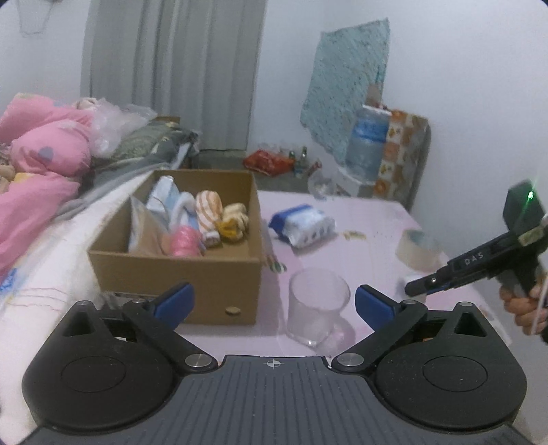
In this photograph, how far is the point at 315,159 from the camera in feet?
7.925

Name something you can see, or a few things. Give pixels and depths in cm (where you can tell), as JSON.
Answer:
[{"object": "clear plastic cup", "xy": [316, 304]}, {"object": "open brown cardboard box", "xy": [178, 274], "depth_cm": 26.1}, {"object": "pale pink table", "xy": [373, 219], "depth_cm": 65.0}]

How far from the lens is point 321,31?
6.744 ft

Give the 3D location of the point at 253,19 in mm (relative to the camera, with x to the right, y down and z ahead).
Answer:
(-249, -2266, 2132)

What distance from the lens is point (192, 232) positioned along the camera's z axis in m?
0.415

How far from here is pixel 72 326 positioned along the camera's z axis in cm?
6.5

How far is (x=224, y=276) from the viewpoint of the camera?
27.1cm

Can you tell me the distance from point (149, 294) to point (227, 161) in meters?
2.369

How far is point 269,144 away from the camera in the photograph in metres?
2.731

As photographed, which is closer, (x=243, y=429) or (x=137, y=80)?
(x=243, y=429)

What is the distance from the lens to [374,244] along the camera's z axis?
54.0 cm

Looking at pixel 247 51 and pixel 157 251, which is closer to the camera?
pixel 157 251

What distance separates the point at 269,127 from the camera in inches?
105.66

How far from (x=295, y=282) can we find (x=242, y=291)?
68 millimetres

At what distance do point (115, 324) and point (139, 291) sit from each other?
0.720ft

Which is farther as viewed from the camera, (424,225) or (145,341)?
(424,225)

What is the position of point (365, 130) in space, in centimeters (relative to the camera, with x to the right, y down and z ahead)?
(46.5, -50.2, 121.9)

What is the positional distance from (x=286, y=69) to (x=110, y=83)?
202.5 cm
